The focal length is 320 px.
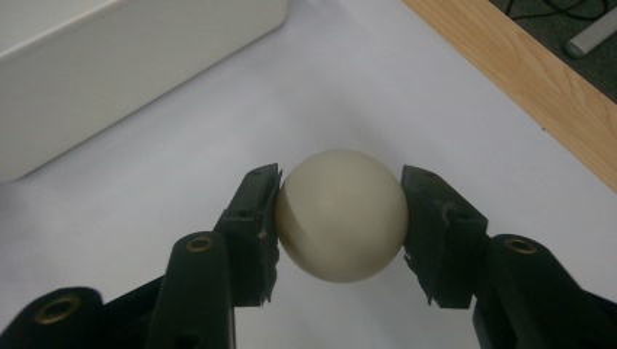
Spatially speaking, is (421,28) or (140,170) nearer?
(140,170)

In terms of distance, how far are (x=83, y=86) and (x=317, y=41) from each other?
18.5 cm

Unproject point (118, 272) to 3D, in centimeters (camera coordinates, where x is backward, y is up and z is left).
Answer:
(-21.6, -6.8, 13.0)

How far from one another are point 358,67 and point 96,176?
22.8 cm

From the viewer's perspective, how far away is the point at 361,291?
8.64 inches

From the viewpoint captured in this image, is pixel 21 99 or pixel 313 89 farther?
pixel 313 89

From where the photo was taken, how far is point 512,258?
0.206 ft

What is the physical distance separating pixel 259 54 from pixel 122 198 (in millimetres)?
161

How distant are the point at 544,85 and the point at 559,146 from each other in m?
0.077

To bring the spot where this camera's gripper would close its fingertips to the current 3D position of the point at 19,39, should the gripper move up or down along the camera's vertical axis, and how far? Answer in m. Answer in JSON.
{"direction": "up", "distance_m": 0.074}

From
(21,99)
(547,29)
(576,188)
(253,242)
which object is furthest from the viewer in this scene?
(547,29)

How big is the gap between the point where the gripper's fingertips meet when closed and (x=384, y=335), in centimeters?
14.8

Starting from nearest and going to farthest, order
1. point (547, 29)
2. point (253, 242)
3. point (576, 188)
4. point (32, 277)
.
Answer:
point (253, 242) < point (32, 277) < point (576, 188) < point (547, 29)

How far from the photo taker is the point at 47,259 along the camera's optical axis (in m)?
0.215

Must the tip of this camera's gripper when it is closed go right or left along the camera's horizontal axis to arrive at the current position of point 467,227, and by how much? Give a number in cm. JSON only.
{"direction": "right", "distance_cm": 2.7}

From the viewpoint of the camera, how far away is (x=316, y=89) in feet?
0.881

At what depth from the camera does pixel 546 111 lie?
0.293 m

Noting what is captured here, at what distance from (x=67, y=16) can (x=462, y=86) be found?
0.934ft

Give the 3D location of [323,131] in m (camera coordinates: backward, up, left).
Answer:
(-0.257, 0.034, -0.013)

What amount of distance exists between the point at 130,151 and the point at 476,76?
11.77 inches

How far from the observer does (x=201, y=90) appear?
0.859 feet

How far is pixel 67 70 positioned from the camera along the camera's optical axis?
7.22 inches

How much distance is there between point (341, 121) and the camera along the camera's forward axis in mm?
260

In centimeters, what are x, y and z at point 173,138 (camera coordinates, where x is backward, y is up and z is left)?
(-24.8, 2.8, 10.5)

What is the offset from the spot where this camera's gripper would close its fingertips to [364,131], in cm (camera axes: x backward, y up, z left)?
(-14.6, 4.1, -3.7)

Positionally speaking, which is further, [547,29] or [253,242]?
[547,29]

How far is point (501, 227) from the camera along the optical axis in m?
0.238
